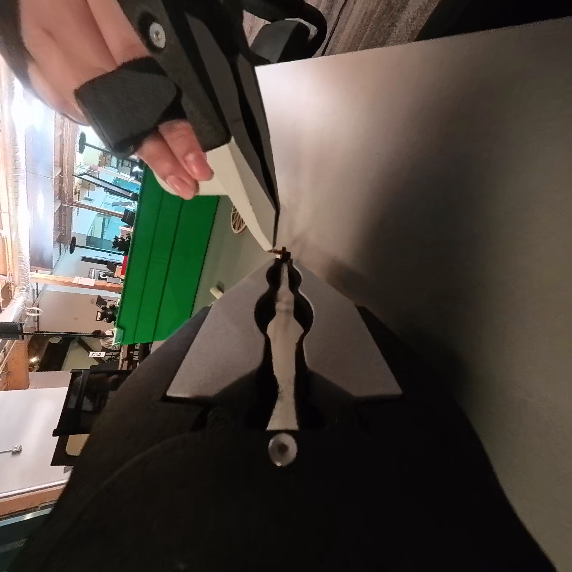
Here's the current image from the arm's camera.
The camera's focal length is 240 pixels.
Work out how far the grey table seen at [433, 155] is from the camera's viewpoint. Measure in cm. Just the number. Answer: 10.4
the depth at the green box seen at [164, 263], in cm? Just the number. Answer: 35.6
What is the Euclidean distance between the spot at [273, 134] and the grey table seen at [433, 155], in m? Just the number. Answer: 0.188
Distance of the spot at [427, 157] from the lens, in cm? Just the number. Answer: 10.6
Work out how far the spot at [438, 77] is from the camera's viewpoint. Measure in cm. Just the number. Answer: 10.7
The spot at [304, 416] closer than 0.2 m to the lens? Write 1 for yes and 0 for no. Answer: 1
